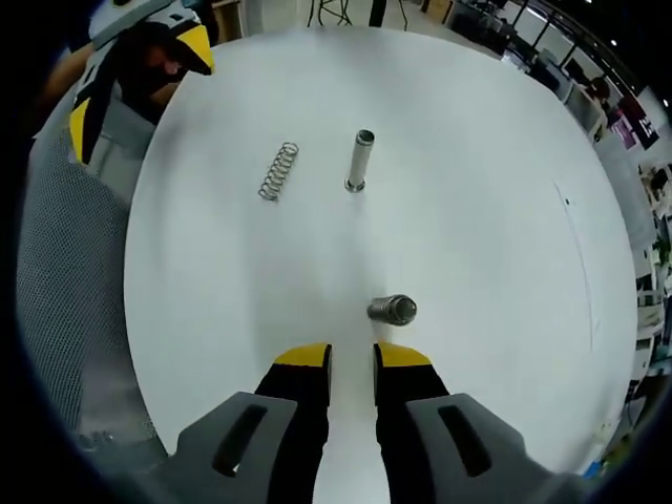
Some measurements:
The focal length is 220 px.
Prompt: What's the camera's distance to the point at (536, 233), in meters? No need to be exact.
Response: 0.19m.

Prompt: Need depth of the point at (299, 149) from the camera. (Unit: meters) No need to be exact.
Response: 0.18m.

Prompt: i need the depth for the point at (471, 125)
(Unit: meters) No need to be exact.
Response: 0.22m.

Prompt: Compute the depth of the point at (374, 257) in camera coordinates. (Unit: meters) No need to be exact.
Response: 0.16m.

